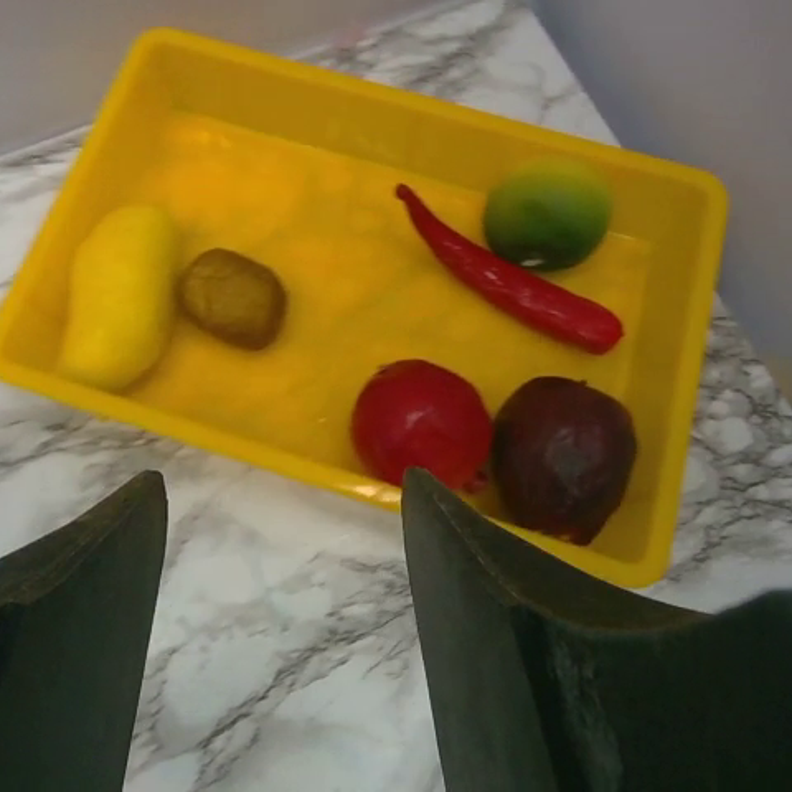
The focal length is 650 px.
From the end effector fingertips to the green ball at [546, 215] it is 294 millimetres.
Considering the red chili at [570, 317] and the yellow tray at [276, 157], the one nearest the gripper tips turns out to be the red chili.
